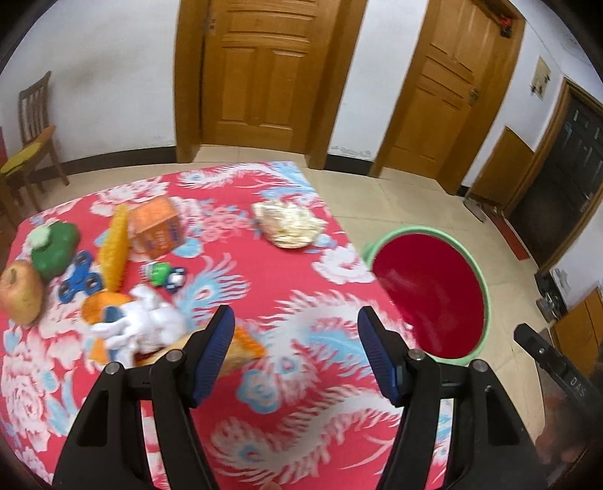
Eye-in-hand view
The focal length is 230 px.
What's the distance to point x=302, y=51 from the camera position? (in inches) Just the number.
41.1
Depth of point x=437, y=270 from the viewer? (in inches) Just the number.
15.6
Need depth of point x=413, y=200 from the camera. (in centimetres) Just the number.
151.9
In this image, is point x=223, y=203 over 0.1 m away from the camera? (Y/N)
Y
